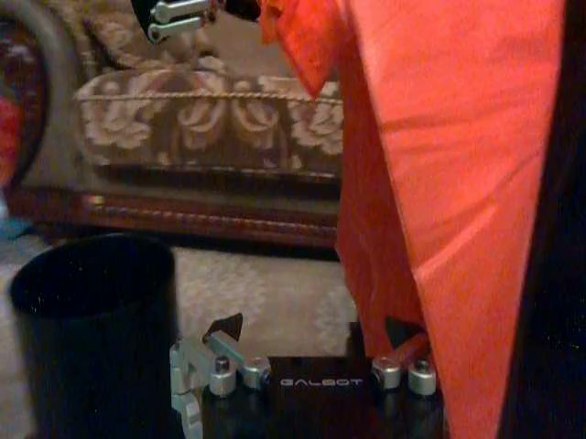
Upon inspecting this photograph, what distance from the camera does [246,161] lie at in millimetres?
879

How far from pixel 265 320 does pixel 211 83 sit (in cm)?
54.3

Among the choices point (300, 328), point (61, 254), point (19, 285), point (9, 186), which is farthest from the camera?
point (9, 186)

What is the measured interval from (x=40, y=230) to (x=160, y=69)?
2.056 feet

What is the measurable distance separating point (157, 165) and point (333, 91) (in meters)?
0.550

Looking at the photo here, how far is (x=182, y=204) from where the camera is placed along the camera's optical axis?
1.010 meters

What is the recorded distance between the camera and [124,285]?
1.912ft

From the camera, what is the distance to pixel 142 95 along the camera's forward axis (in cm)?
85.7

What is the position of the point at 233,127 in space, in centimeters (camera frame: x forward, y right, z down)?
(86.7, -18.1, -21.6)

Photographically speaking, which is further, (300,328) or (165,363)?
(300,328)

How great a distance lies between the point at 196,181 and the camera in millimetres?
990

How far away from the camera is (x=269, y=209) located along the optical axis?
102.0cm

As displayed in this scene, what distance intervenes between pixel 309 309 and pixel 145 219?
603 mm

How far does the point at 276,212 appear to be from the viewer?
1.019 metres

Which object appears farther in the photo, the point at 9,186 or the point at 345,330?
the point at 9,186

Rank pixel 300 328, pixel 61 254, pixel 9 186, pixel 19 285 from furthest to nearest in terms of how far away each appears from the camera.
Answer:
pixel 9 186 > pixel 300 328 > pixel 61 254 > pixel 19 285

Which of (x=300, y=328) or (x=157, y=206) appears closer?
(x=300, y=328)

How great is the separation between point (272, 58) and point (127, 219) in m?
1.001

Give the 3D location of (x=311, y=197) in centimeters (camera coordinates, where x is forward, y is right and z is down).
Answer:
(100.6, 5.3, -7.4)

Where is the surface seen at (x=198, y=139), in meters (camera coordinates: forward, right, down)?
(0.871, -0.287, -0.191)

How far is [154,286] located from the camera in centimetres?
58.8

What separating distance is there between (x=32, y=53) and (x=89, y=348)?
87.7cm

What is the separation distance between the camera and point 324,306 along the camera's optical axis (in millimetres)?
910
